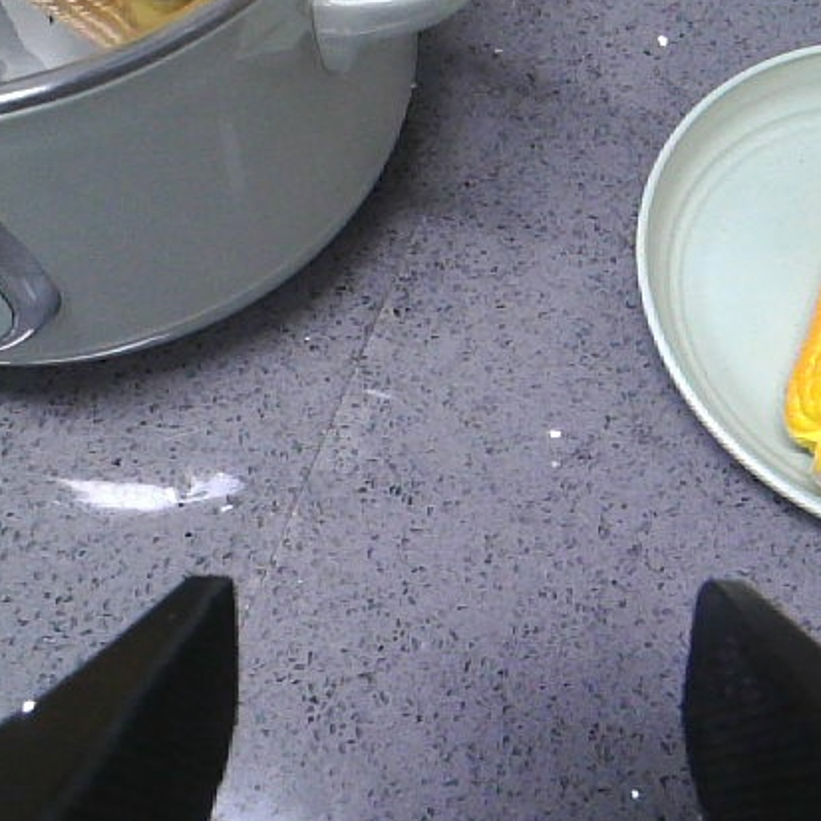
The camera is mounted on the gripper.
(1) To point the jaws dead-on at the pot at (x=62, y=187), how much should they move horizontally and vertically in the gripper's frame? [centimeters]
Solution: left: 9.7 centimeters, up: 3.4 centimeters
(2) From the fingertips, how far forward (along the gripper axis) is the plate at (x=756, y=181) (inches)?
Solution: 10.6 inches
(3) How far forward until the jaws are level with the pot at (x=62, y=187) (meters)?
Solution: 0.142 meters
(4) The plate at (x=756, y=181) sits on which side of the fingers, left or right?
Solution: right
